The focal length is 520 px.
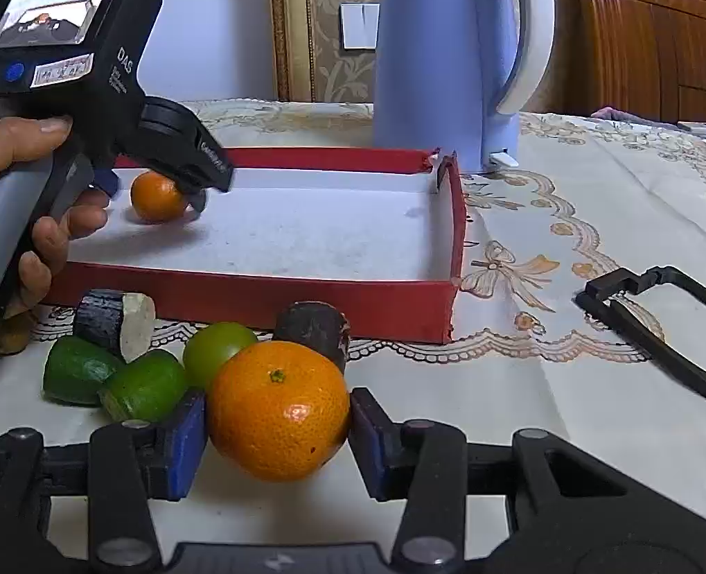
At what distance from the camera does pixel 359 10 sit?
35.21 inches

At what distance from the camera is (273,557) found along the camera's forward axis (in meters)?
0.056

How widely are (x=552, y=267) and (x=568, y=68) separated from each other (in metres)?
0.915

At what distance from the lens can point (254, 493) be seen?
0.177m

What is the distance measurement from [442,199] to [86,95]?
0.866ft

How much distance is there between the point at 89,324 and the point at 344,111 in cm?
53.4

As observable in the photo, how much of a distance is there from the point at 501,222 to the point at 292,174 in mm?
171

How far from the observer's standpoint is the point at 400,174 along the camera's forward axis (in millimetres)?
403

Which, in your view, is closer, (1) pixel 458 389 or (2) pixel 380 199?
(1) pixel 458 389

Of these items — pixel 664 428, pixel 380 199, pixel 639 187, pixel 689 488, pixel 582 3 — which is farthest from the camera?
pixel 582 3

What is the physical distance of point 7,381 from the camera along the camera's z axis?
0.711 ft

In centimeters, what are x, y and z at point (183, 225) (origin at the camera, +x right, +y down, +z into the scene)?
(-12.3, -4.5, 36.2)

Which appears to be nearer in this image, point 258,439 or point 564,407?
point 258,439

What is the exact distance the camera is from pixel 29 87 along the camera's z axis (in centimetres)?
17.4

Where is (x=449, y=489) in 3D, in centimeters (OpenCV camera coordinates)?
(1.6, 3.1, 7.5)

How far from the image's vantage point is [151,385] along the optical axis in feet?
0.603

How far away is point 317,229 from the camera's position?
1.165ft

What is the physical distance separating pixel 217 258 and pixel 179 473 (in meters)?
0.242

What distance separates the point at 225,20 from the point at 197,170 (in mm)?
848

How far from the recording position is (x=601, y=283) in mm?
289

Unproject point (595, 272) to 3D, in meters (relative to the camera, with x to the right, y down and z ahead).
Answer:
(0.161, -0.009, 0.315)

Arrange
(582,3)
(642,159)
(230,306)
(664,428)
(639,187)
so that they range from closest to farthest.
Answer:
1. (664,428)
2. (230,306)
3. (639,187)
4. (642,159)
5. (582,3)
